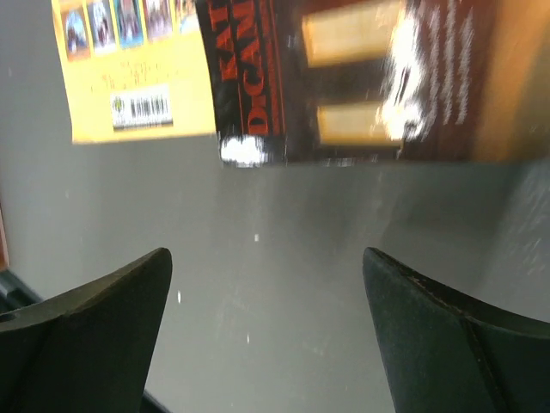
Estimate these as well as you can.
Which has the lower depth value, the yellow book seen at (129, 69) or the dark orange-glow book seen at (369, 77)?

The dark orange-glow book, by the look of it.

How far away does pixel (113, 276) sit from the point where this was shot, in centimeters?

That's 11 cm.

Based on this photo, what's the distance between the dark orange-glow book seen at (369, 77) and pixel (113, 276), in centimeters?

They're about 12 cm apart.

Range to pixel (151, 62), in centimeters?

Estimated at 20 cm.

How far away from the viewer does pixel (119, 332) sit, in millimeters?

It's roughly 96 mm from the lens.

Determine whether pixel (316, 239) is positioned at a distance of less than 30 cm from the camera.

yes

